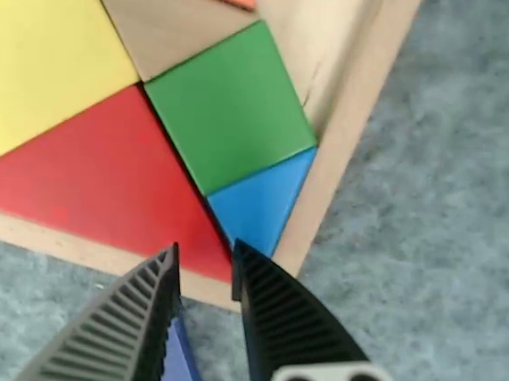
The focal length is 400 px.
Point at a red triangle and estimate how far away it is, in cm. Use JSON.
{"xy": [91, 182], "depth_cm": 11.7}
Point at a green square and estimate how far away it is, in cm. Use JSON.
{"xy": [228, 108], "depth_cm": 10.8}
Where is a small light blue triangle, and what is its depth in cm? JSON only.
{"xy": [264, 201], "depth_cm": 11.6}
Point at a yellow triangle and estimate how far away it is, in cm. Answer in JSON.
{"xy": [28, 71], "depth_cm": 10.7}
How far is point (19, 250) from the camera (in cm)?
13.6
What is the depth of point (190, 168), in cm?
11.3
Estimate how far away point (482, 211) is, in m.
0.12
